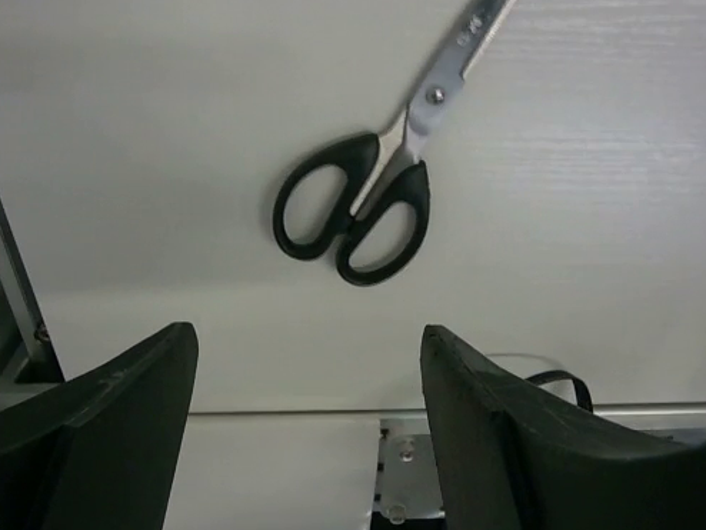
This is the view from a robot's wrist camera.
which of the spot at column 196, row 210 and the spot at column 40, row 520 does the camera see from farther away
I think the spot at column 196, row 210.

which of the spot at column 97, row 343 and the spot at column 490, row 185 does the camera see from farther away
I think the spot at column 97, row 343.

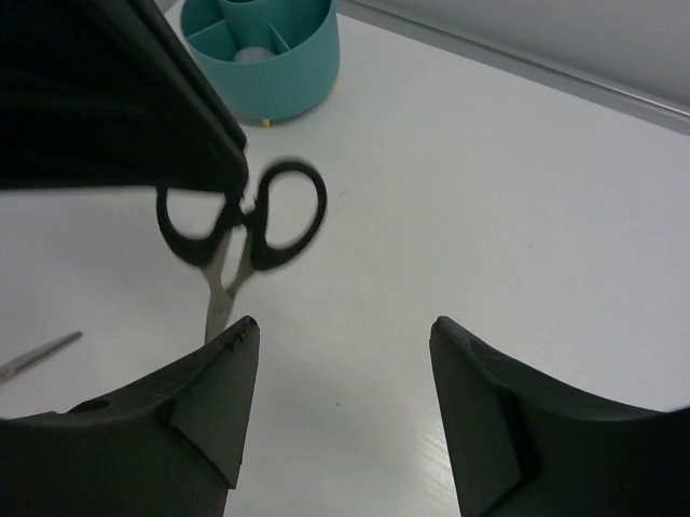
which of the spot at column 153, row 148 and the spot at column 595, row 283 does the camera see from farther away
I think the spot at column 595, row 283.

which of the spot at column 492, row 414 and the spot at column 307, row 137 does the camera see from farther away
I think the spot at column 307, row 137.

